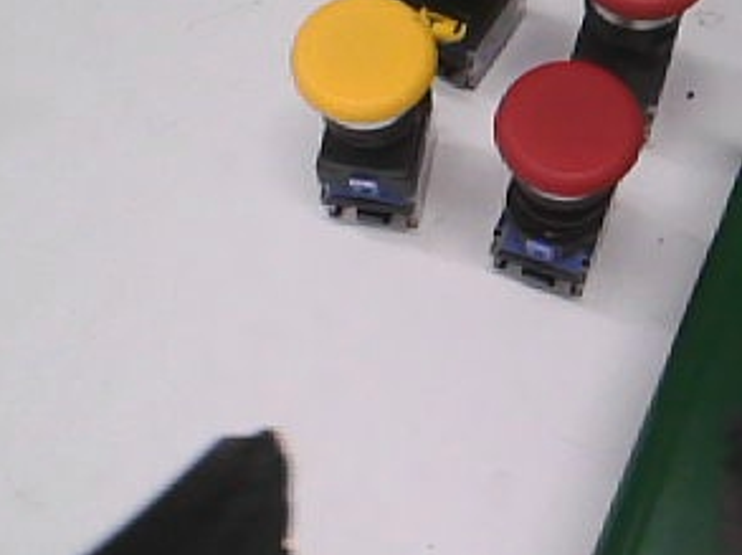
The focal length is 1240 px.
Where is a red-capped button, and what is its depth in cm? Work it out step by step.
Position in the image: (571, 125)
Opposite edges: (518, 179), (618, 78)
Apparent span = √((618 − 518)² + (179 − 78)²) = 142 px
Real span ≈ 3.8 cm
Depth = focal length × real span ÷ apparent span = 1240 × 3.8 ÷ 142 = 33.2 cm
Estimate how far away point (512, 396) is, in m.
0.37
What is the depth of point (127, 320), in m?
0.37
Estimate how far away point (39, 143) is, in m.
0.40
